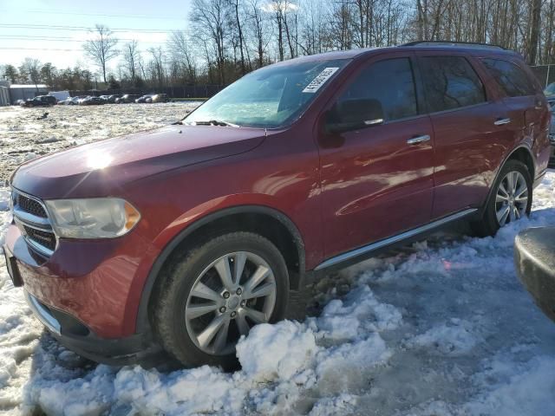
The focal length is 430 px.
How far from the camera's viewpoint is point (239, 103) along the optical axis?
3.46m

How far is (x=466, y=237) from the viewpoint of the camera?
4395 millimetres

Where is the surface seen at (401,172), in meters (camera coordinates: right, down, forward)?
(0.91, -0.26, 3.19)

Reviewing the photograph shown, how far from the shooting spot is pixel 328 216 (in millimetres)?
2812

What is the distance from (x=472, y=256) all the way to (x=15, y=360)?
11.9 ft

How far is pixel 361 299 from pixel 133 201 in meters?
1.79

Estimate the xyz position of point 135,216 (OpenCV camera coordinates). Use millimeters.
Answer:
(-689, 40, 2113)

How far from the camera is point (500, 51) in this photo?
14.8 feet

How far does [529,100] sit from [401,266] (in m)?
2.36

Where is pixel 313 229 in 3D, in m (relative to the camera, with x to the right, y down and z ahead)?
(0.23, 0.13, 2.76)

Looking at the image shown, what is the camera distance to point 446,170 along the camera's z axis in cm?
355

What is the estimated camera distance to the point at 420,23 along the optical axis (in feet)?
86.7

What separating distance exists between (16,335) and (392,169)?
2.84 meters

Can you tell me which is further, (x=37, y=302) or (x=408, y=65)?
(x=408, y=65)

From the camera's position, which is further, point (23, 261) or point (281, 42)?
point (281, 42)

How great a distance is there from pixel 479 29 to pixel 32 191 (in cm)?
3731

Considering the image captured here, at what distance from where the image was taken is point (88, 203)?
2100 mm

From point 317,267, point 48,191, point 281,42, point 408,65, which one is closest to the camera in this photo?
point 48,191

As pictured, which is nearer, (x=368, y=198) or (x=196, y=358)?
(x=196, y=358)

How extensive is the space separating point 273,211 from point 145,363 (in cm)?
117

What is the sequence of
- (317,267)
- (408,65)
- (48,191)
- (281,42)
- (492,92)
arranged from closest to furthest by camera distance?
(48,191)
(317,267)
(408,65)
(492,92)
(281,42)

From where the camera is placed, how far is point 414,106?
3.40 metres

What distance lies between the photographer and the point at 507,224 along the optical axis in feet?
14.4
